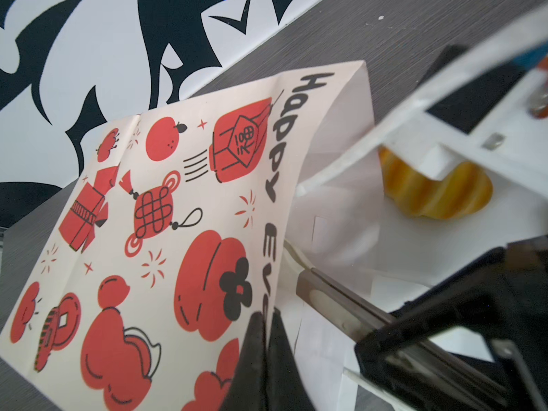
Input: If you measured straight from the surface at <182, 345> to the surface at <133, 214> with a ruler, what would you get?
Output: 4.1 in
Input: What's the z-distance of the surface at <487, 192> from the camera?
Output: 7.7 in
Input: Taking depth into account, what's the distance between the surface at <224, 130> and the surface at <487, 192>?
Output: 8.6 in
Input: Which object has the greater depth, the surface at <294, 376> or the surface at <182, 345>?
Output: the surface at <182, 345>
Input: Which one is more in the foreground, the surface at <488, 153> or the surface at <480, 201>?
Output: the surface at <488, 153>
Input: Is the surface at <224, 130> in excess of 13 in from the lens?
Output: no
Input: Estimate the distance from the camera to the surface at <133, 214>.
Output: 7.0 in
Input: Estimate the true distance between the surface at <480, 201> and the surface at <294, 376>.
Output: 8.5 in
